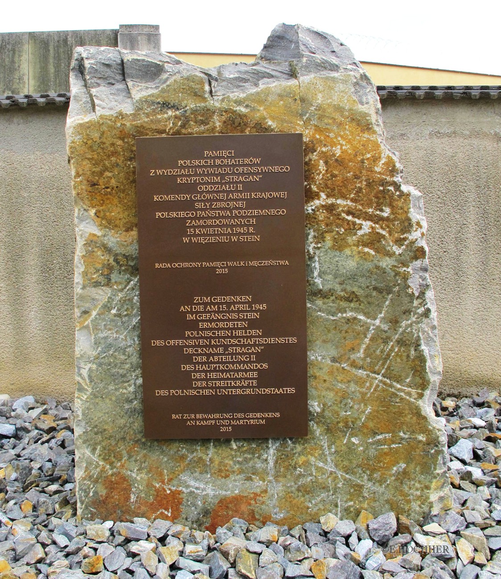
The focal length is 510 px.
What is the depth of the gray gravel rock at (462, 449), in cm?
365.9
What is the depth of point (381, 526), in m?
2.641
